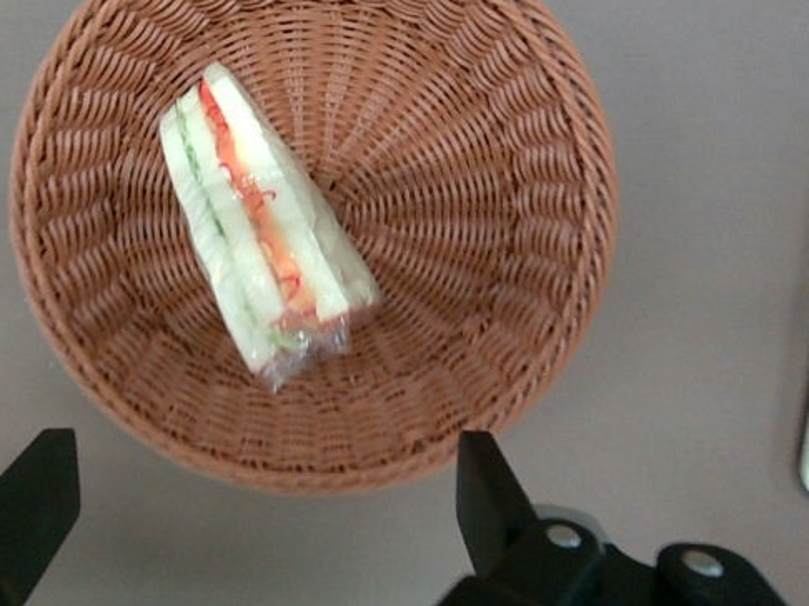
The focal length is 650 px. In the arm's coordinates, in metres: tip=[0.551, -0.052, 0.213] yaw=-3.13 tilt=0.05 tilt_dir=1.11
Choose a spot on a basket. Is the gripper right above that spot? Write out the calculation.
Basket: at (483, 109)
Going straight down, the gripper lands at: (292, 326)
Offset right in the picture ≈ 0.095 m
Offset up in the picture ≈ 0.078 m
Picture right, in the arm's axes = (cos(yaw), sin(yaw)) = (cos(-3.13), sin(-3.13)) = (-1.000, -0.012)
Picture up, in the arm's axes = (-sin(yaw), cos(yaw)) = (0.012, -1.000)
Move = offset right × picture right + offset up × picture up = 0.095 × (-1.000, -0.012) + 0.078 × (0.012, -1.000) = (-0.094, -0.079) m
New position = tip + move = (0.551, -0.052) + (-0.094, -0.079) = (0.457, -0.131) m
Length of the move = √((-0.094)² + (-0.079)²) = 0.123 m
Lined up (within 0.02 m)? 0.123 ≥ 0.02, so no
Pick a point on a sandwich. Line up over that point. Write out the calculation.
Sandwich: at (262, 227)
Going straight down, the gripper lands at: (292, 326)
Offset right in the picture ≈ -0.014 m
Offset up in the picture ≈ 0.033 m
Picture right, in the arm's axes = (cos(yaw), sin(yaw)) = (cos(-3.13), sin(-3.13)) = (-1.000, -0.012)
Picture up, in the arm's axes = (-sin(yaw), cos(yaw)) = (0.012, -1.000)
Move = offset right × picture right + offset up × picture up = -0.014 × (-1.000, -0.012) + 0.033 × (0.012, -1.000) = (0.014, -0.033) m
New position = tip + move = (0.551, -0.052) + (0.014, -0.033) = (0.565, -0.085) m
Length of the move = √(0.014² + (-0.033)²) = 0.036 m
Lined up before moving (within 0.02 m)? 0.036 ≥ 0.02, so no
